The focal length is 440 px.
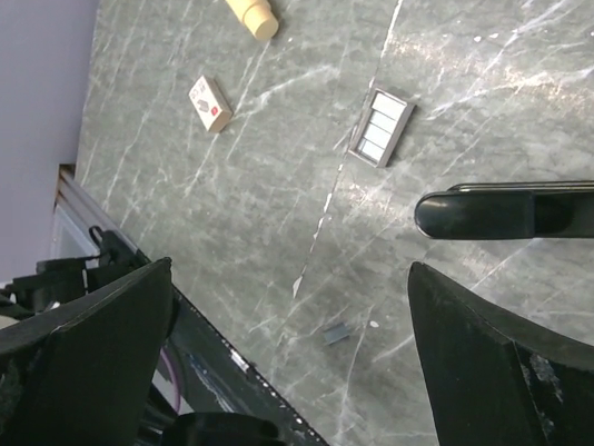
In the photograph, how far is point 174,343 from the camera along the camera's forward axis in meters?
0.561

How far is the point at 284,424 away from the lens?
1.452ft

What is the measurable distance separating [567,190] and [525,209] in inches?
0.86

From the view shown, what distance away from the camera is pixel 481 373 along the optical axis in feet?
0.282

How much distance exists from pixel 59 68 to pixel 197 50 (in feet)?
1.068

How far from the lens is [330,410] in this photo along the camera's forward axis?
40.1cm

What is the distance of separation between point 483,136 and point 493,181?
32 mm

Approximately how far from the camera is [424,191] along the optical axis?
323 mm

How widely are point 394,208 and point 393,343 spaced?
0.109 metres

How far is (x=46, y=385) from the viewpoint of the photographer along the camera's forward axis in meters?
0.080

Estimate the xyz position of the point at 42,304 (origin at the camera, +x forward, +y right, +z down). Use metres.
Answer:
(0.495, -0.286, 0.091)

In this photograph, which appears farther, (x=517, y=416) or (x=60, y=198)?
(x=60, y=198)

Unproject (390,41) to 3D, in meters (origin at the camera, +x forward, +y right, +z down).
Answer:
(0.331, 0.072, -0.139)

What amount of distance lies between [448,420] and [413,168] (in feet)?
0.801

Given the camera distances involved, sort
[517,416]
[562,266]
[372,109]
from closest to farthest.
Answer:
[517,416], [562,266], [372,109]

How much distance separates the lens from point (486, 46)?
28.5 cm

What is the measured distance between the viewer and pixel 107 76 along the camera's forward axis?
0.637 metres

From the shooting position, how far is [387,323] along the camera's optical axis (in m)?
0.354

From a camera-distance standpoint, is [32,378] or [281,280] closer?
[32,378]

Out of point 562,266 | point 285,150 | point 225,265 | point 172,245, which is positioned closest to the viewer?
point 562,266

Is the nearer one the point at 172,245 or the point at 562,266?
the point at 562,266

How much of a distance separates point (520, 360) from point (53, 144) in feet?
2.663

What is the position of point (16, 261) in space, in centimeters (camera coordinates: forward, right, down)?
(79.0, -50.5, 7.0)
